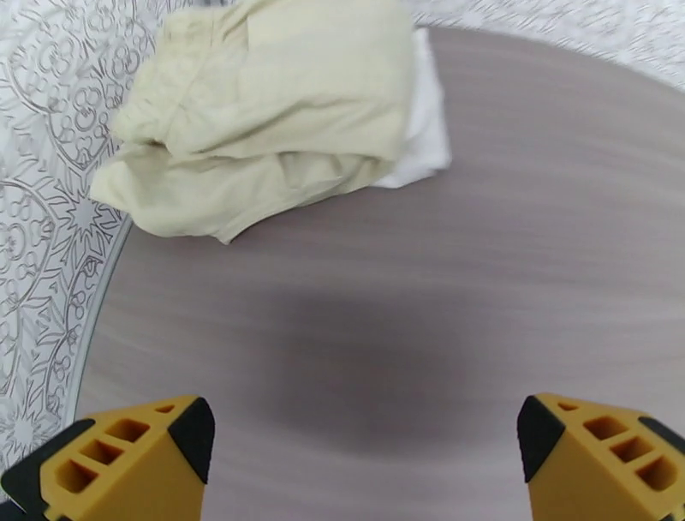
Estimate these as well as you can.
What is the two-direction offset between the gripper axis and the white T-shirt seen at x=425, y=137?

Right: 0.054 m, up: 0.044 m.

